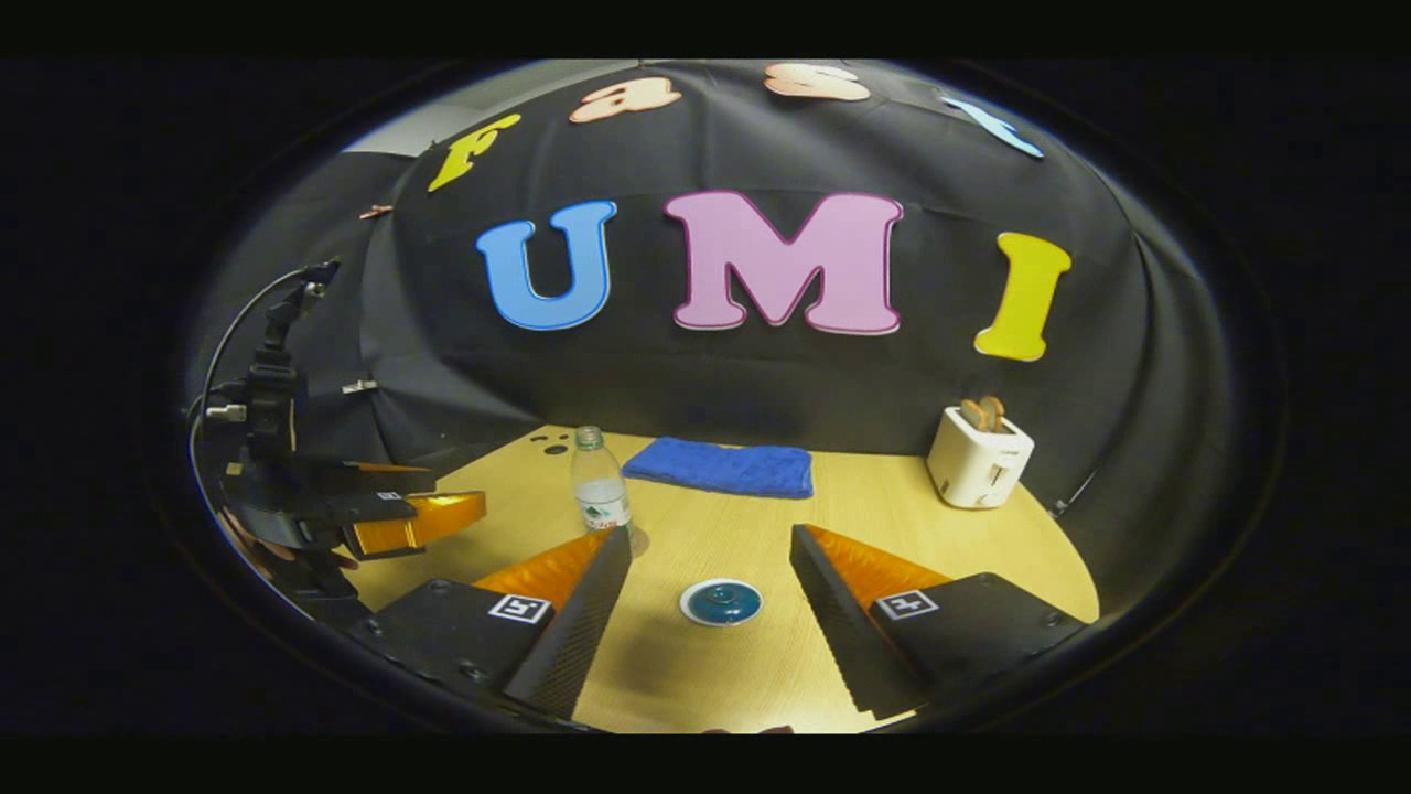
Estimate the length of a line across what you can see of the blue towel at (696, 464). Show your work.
True size ≈ 35.4 cm
Opposite edges: (630, 459), (810, 475)
Size in pixels = sqrt((810 - 630)^2 + (475 - 459)^2) = 181 px
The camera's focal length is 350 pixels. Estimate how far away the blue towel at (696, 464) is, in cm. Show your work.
Distance from the camera = focal length * true size / size in pixels = 350 * 35.4 / 181 = 68.5 cm
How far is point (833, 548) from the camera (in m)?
0.120
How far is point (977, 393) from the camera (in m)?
0.550
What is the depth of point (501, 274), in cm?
60.5
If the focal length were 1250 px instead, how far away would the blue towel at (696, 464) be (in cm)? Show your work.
Distance from the camera = focal length * true size / size in pixels = 1250 * 35.4 / 181 = 244.5 cm
